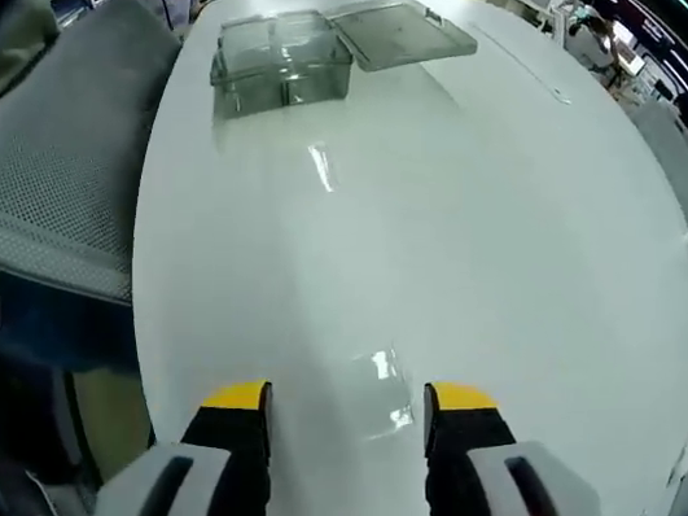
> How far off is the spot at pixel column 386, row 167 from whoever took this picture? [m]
approx. 0.191 m
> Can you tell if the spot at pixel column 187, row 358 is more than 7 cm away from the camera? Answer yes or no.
yes
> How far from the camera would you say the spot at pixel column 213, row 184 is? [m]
approx. 0.176 m
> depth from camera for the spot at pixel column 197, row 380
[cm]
approx. 12.8 cm
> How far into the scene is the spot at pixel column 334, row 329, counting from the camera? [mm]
approx. 146 mm
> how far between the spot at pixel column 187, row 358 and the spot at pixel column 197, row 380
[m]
approx. 0.014 m
